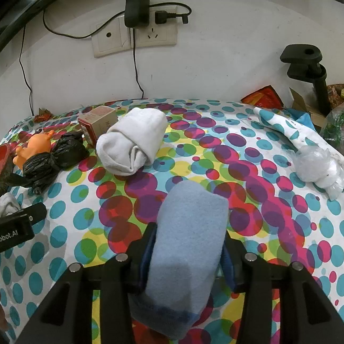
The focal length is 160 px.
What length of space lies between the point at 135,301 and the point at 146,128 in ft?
0.47

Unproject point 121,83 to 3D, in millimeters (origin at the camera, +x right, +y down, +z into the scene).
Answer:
(-111, -189, 297)

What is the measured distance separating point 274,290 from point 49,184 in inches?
10.51

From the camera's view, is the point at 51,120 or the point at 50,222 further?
the point at 51,120

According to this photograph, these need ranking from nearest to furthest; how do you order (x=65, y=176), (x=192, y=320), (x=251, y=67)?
(x=192, y=320), (x=65, y=176), (x=251, y=67)

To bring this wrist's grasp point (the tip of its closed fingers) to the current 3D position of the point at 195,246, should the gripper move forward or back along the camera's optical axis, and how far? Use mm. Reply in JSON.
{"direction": "back", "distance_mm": 48}

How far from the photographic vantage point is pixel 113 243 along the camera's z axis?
12.0cm

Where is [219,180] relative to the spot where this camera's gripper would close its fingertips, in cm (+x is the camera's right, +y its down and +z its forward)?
(3.6, -3.6, 3.1)

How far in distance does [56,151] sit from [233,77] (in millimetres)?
319

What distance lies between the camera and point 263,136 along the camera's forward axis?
8.17 inches

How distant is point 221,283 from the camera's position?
0.09 m

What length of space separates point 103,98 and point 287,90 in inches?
15.92

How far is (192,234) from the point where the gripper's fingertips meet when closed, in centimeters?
4.6

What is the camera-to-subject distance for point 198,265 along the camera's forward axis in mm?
72

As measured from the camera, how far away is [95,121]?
0.18 m

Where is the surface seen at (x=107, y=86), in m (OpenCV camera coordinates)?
(-0.144, -0.190, 0.302)

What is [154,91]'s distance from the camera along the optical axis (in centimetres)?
30.8

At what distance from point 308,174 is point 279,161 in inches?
1.72

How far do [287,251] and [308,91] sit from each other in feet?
1.13

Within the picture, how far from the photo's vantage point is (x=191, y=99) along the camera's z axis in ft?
0.99

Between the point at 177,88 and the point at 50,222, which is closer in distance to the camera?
the point at 50,222

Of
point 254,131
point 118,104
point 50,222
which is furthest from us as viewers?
point 118,104

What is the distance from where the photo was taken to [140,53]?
24.6 centimetres

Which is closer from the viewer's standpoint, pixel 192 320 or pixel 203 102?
pixel 192 320

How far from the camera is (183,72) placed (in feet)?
0.89

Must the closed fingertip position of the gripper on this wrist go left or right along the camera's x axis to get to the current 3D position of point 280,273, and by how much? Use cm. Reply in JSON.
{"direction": "right", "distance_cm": 4.4}

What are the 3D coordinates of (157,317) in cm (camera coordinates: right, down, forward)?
(-0.9, 7.4, 5.8)
